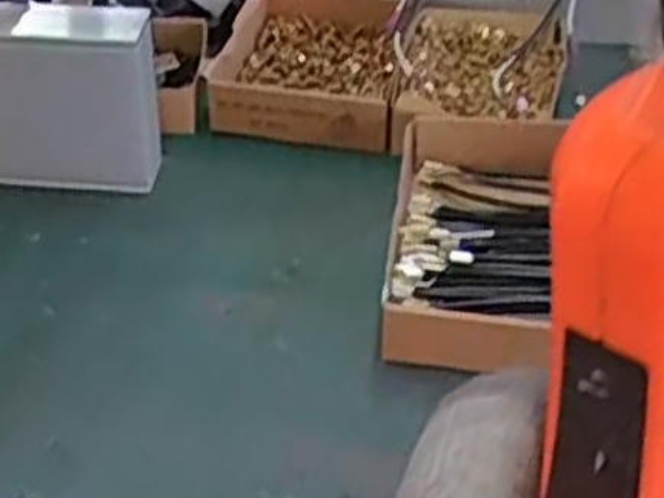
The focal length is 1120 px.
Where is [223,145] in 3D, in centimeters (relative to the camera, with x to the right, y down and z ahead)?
(-10.1, -9.6, 103.1)

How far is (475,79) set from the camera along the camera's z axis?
3.457 ft

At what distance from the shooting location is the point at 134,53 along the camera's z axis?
0.89m

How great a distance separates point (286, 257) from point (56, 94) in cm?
23.6

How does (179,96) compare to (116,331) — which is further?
(179,96)

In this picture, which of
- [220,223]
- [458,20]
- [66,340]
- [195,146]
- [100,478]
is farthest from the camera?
[458,20]

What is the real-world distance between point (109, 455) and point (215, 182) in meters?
0.32

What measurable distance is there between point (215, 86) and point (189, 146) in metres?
0.06

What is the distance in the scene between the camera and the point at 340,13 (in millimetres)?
1138

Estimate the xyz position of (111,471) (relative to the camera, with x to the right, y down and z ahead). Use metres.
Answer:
(-0.146, 0.147, 0.732)

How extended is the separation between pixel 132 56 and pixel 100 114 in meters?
0.06

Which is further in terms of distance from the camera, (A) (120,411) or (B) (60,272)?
(B) (60,272)

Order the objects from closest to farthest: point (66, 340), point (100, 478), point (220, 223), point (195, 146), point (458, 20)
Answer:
point (100, 478) < point (66, 340) < point (220, 223) < point (195, 146) < point (458, 20)

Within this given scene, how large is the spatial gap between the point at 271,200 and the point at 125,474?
31.9cm

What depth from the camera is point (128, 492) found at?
0.72m

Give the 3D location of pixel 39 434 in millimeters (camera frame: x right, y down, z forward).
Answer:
(-199, 126, 753)

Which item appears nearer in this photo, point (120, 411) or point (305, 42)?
point (120, 411)

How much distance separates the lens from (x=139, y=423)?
75.9 cm

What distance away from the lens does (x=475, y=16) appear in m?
1.14

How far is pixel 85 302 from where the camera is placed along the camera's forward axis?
2.773 ft

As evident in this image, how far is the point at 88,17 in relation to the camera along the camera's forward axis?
0.93 metres

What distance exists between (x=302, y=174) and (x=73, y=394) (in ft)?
1.05

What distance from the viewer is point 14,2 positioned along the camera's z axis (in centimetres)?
91.7
